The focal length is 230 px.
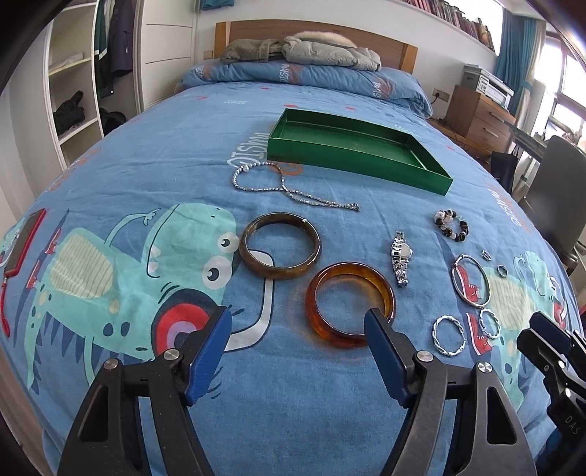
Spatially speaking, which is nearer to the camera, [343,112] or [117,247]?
[117,247]

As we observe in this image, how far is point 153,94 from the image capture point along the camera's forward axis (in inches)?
39.30

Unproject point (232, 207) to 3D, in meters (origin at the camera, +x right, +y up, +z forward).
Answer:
(-0.072, 0.046, 0.239)

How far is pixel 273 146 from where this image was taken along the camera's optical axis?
0.293m

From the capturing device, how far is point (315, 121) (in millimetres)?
451

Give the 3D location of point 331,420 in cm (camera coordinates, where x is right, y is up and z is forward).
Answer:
(2.3, -11.6, 12.0)

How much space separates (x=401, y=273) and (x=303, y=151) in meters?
0.209

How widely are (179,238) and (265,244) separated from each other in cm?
9.0

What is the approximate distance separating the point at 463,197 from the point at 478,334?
0.291 metres

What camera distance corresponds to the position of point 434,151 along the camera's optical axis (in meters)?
0.512

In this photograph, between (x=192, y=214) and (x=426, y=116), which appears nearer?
(x=192, y=214)

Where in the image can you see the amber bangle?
[350,306]

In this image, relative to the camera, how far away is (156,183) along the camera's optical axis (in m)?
0.261

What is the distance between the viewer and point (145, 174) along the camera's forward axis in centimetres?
27.5

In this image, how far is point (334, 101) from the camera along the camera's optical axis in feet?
2.489

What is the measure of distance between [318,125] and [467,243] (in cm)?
39.1

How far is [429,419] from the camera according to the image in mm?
42

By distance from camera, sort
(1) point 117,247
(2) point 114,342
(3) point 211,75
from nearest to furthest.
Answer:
(2) point 114,342
(1) point 117,247
(3) point 211,75
